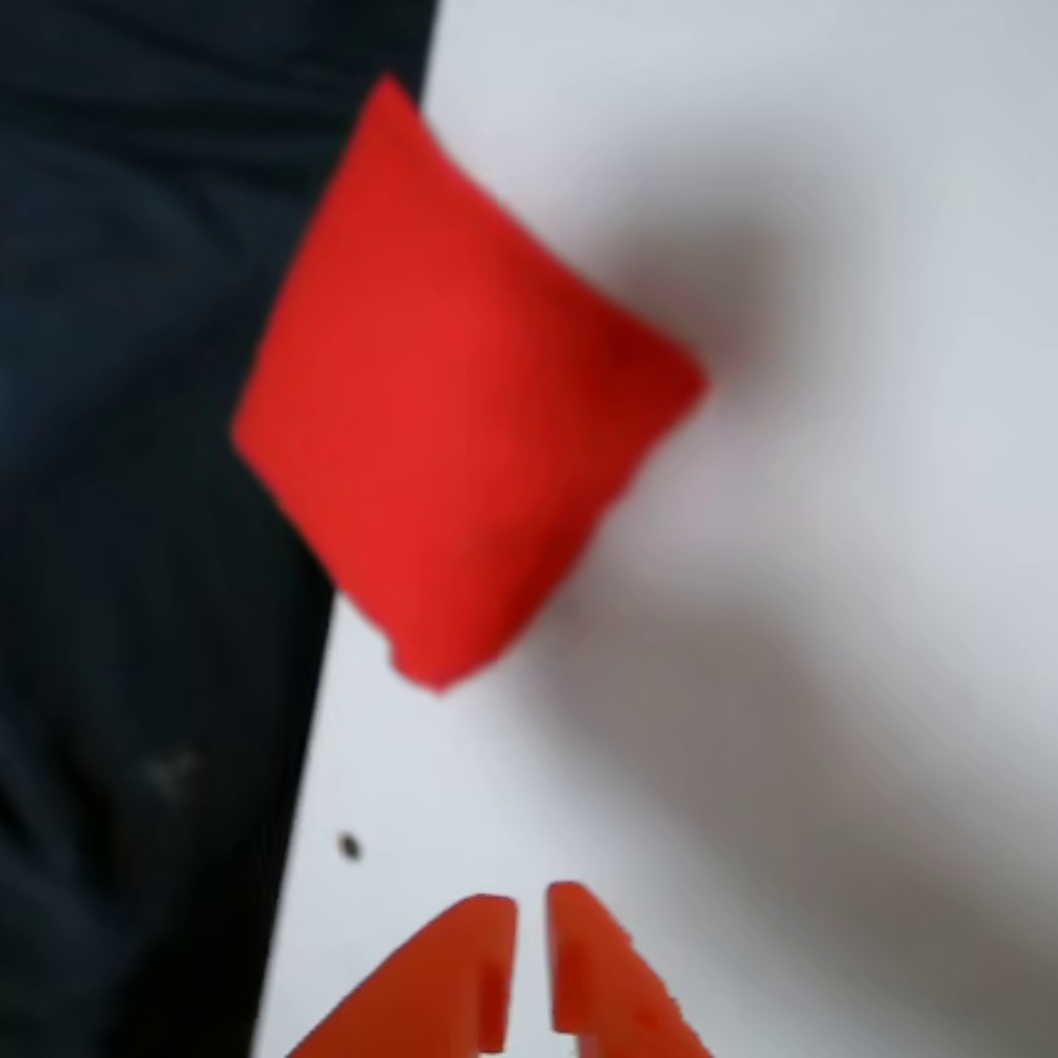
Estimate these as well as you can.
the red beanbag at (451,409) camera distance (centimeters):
19
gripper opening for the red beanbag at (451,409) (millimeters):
95
